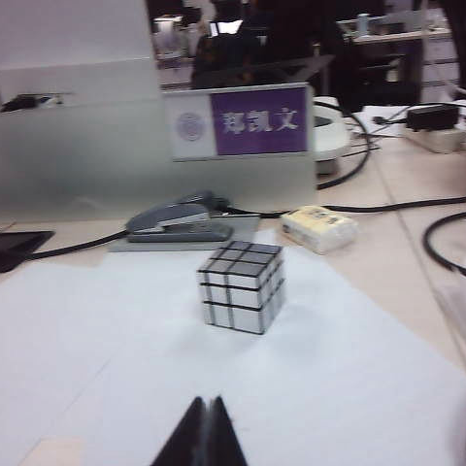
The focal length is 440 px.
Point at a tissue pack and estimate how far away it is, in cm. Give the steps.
Location: (319, 227)
Opposite edges: (289, 213), (348, 243)
Apparent span = √((348 − 289)² + (243 − 213)²) = 66 px
True span ≈ 8.0 cm
Depth = focal length × true span ÷ apparent span = 440 × 8.0 ÷ 66 = 53.3 cm
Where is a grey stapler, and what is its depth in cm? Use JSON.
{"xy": [180, 221], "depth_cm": 55.0}
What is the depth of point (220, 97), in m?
0.555
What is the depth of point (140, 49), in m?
0.677
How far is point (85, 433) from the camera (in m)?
0.306
